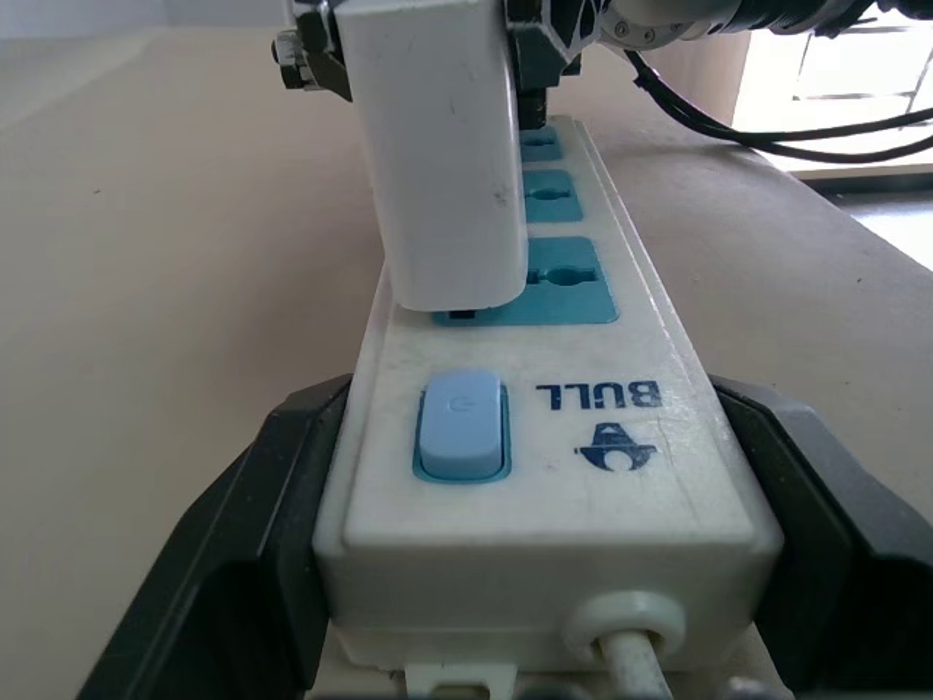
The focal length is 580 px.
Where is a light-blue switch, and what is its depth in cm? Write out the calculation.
Pixel: (461, 409)
Opposite edges: (420, 425), (502, 425)
Apparent size = 502 - 420 = 82 px
True size ~ 1.1 cm
Distance = focal length * true size / apparent size = 580 * 1.1 / 82 = 7.8 cm
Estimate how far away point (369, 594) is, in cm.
7.1
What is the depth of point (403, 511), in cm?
7.0
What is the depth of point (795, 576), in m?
0.065
